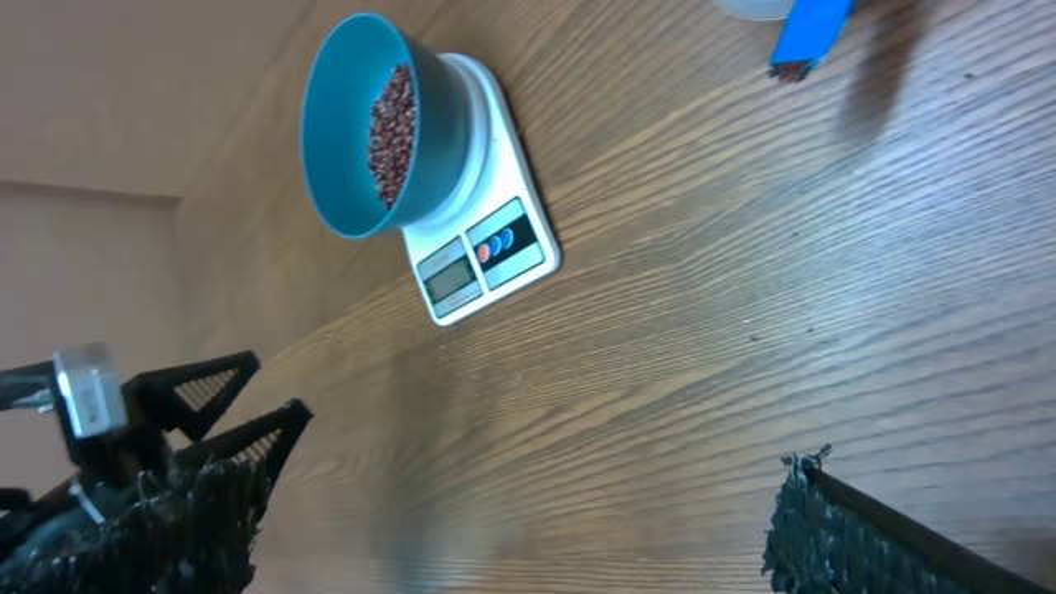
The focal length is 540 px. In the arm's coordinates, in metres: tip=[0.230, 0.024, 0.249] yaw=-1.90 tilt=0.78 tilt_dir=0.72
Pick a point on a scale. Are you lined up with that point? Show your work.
Scale: at (482, 246)
Where the gripper would land if it went straight down: (831, 335)
Gap right in the image ≈ -0.255 m
Gap up in the image ≈ 0.049 m
Image right, in the arm's axes = (cos(yaw), sin(yaw)) = (cos(-1.90), sin(-1.90)) = (-0.323, -0.946)
Image up, in the arm's axes = (-sin(yaw), cos(yaw)) = (0.946, -0.323)
Move = gap right × image right + gap up × image up = -0.255 × (-0.323, -0.946) + 0.049 × (0.946, -0.323) = (0.129, 0.225) m
Goal = tip + move = (0.230, 0.024) + (0.129, 0.225) = (0.359, 0.249) m
Length of the move = √(0.129² + 0.225²) = 0.259 m
Lined up (within 0.02 m)? 0.259 ≥ 0.02, so no
